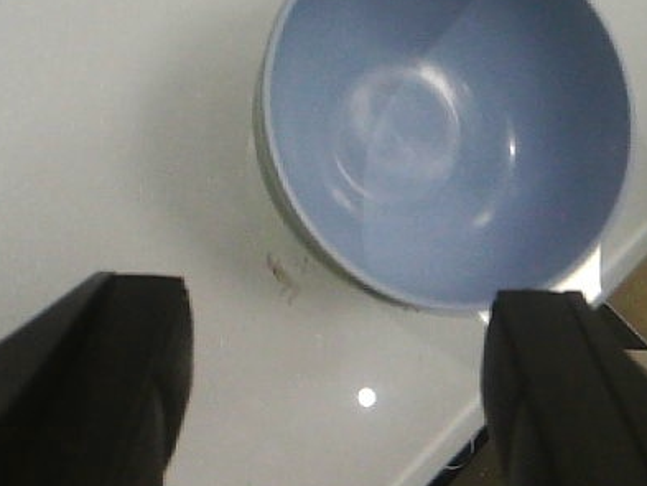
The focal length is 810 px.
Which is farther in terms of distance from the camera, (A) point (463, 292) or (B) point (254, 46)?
(B) point (254, 46)

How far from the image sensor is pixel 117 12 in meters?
0.322

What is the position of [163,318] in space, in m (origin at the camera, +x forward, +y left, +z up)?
(0.105, 0.020, -0.009)

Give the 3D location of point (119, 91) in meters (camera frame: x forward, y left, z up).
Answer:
(0.320, 0.081, 0.060)

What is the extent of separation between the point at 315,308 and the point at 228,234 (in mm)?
45

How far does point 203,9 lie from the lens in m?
0.326

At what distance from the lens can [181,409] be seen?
0.375 feet

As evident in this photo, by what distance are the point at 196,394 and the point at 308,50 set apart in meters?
0.136

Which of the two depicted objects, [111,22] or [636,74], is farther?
[636,74]

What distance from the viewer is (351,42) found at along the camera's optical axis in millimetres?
299

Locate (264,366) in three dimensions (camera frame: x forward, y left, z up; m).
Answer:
(0.319, 0.023, -0.047)

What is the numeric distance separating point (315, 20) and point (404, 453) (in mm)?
169

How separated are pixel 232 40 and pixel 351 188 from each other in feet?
0.264

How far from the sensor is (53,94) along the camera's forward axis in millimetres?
317

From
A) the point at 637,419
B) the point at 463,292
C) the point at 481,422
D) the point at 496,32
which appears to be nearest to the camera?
the point at 637,419

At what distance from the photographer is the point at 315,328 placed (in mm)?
322

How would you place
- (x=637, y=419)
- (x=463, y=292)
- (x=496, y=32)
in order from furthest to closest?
(x=496, y=32) → (x=463, y=292) → (x=637, y=419)

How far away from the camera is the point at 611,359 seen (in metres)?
0.097

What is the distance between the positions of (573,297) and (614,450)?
0.029 m

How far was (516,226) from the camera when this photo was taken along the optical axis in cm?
30.1

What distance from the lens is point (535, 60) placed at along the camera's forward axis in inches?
12.00

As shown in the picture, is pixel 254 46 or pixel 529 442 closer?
pixel 529 442

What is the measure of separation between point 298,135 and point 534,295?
18.7 centimetres
